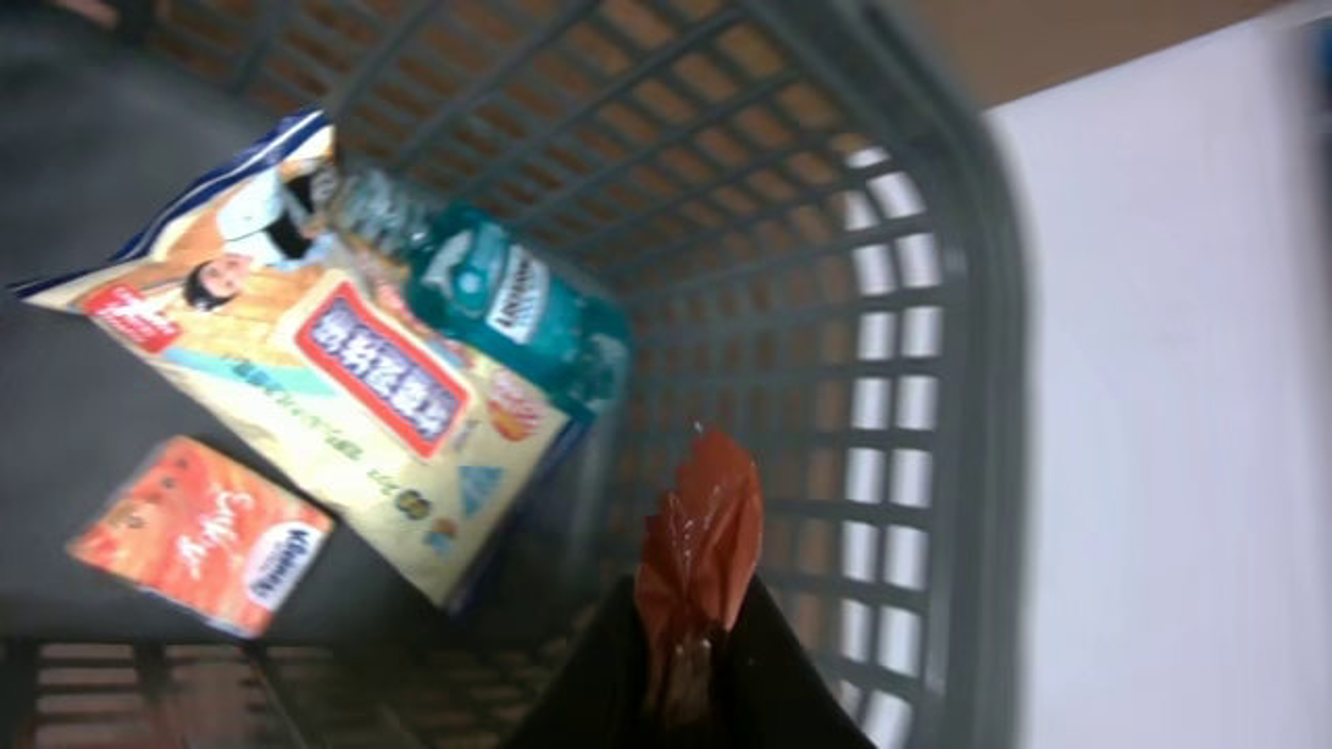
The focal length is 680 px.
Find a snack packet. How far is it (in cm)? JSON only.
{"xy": [200, 533], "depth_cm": 27.2}
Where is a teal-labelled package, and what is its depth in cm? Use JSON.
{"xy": [488, 294], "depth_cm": 35.1}
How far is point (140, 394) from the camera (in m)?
0.28
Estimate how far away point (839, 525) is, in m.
0.33
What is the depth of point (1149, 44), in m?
0.54
